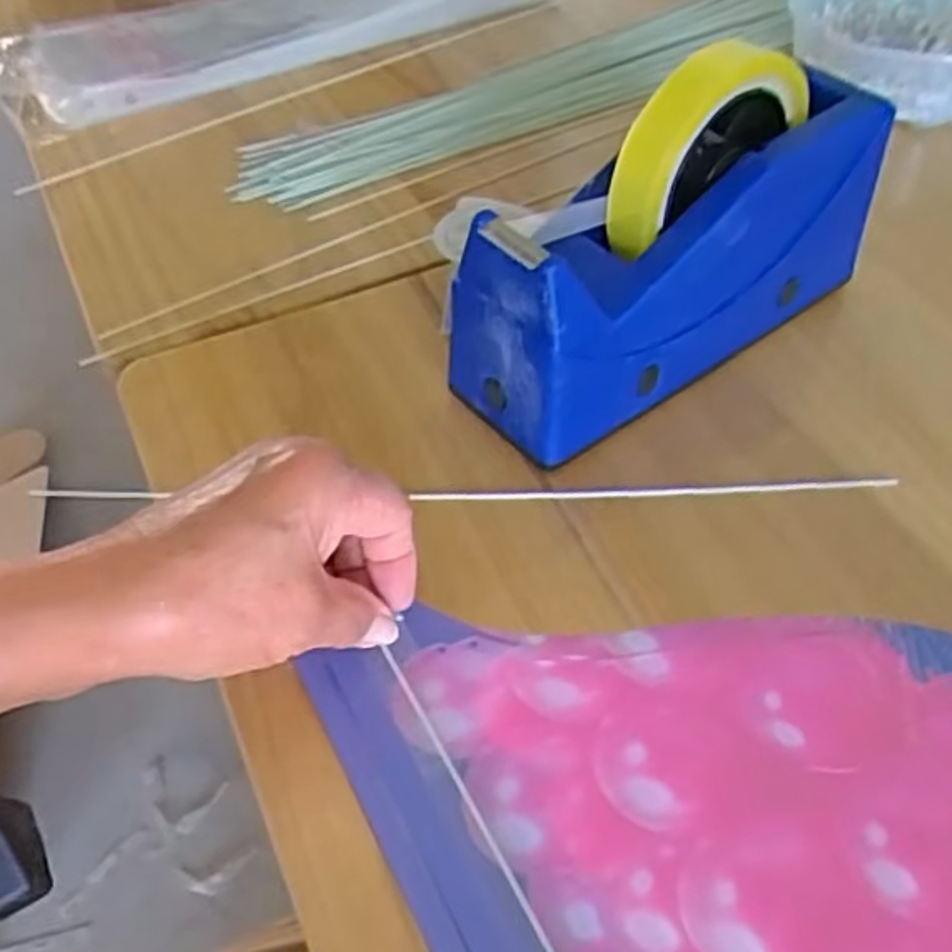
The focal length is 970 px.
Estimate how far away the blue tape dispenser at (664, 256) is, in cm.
41.1
